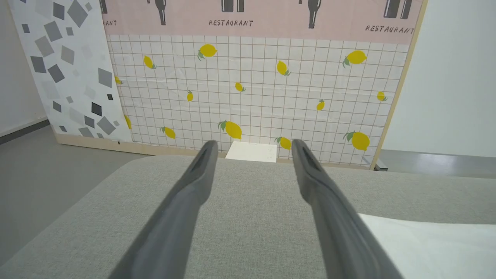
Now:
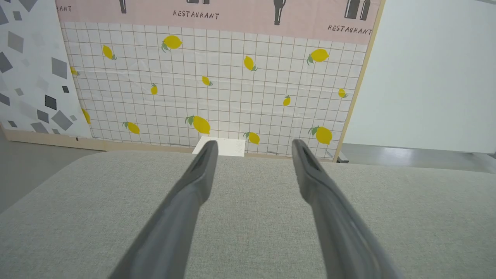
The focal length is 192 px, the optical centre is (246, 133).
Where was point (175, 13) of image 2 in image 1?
[211, 22]
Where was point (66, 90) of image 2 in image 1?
[111, 98]
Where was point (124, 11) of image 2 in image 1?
[163, 23]
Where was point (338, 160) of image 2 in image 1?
[375, 168]
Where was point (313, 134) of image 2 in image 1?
[348, 139]
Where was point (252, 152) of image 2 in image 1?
[283, 158]
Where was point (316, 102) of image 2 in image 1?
[353, 105]
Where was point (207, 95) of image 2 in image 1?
[240, 101]
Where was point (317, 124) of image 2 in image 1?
[353, 129]
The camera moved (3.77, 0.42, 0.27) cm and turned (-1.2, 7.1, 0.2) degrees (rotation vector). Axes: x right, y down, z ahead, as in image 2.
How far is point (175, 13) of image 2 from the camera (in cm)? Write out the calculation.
In image 1: (211, 22)
Lens distortion: small
With the camera's turn undone = (211, 22) rotated by (1.2, -7.1, -0.2) degrees = (185, 13)
Disparity in x = 185 - 175 = 10 px
Pixels from centre = 185 - 246 = -61 px
Depth = (focal length * move right - pixels from centre * move ahead) / disparity = (192 * 3.77 - (-61) * 0.27) / 10 = (723.84 - (-16.47)) / 10 = 740.31 / 10 = 74.0 cm
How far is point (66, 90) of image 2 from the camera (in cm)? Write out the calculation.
In image 1: (111, 98)
Lens distortion: too large to triangulate
Estimated depth: about 87.8 cm
